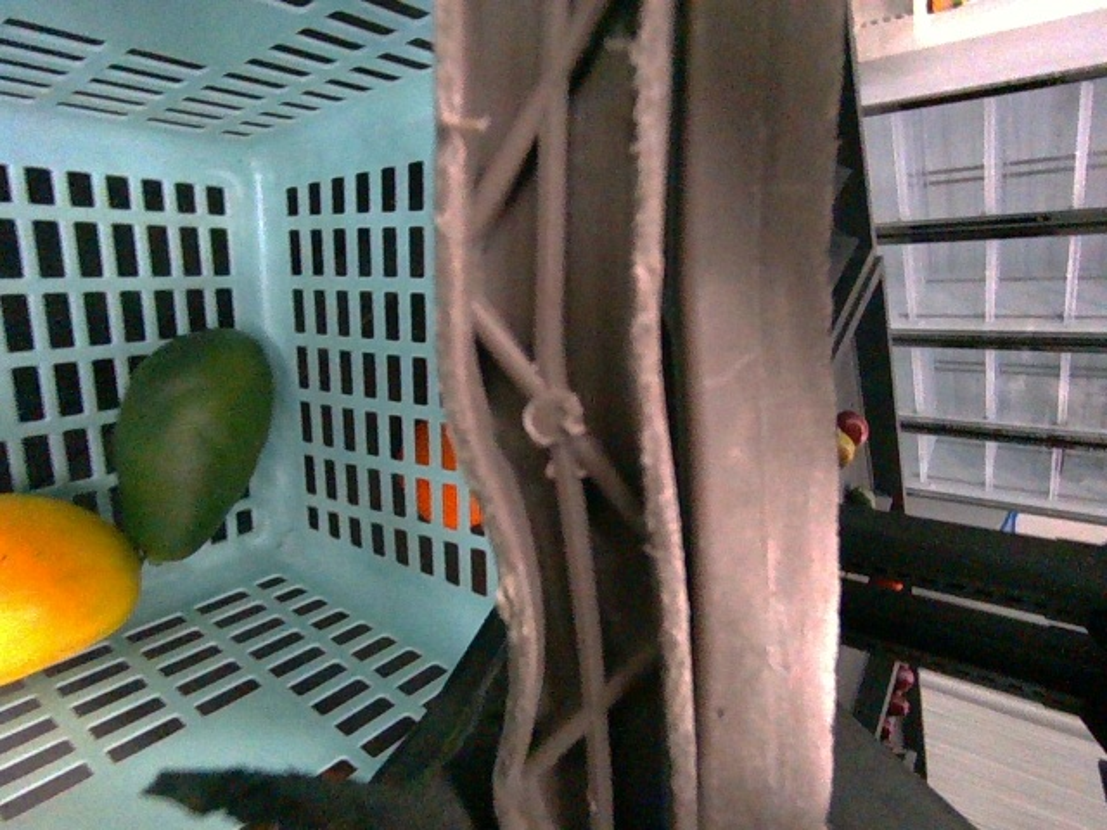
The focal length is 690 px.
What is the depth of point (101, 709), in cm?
25.3
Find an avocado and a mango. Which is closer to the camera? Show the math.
Avocado: at (187, 441), depth ≈ 27.5 cm
Mango: at (52, 580), depth ≈ 23.6 cm
Compare the depths: 23.6 < 27.5
Answer: mango
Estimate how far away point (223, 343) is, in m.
0.295
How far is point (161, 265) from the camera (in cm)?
29.6
